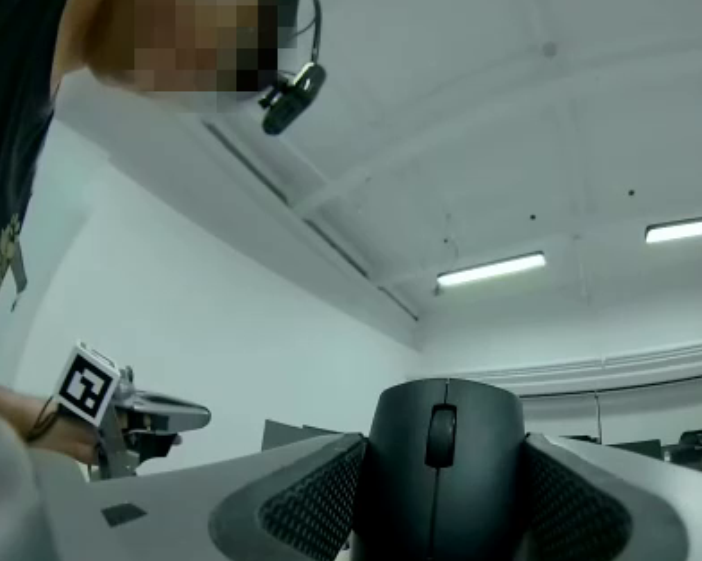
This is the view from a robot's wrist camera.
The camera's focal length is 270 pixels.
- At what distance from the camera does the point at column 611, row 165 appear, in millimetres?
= 1654
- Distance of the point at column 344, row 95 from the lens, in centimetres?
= 220.8
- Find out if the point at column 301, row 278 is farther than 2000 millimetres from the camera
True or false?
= true
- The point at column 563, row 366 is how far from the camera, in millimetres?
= 2450
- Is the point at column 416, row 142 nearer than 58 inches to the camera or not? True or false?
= false
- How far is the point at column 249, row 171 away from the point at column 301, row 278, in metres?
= 1.344
